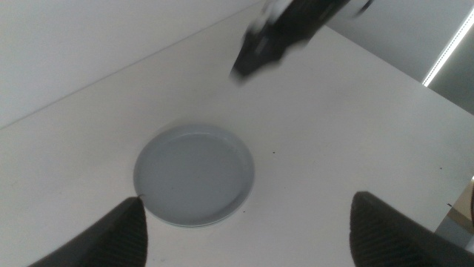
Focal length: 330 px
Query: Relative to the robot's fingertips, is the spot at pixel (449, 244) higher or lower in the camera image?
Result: Lower
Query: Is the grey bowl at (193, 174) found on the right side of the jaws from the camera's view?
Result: Nope
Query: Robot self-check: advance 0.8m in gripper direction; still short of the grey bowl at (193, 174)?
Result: Nope
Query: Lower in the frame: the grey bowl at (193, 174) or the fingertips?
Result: The fingertips
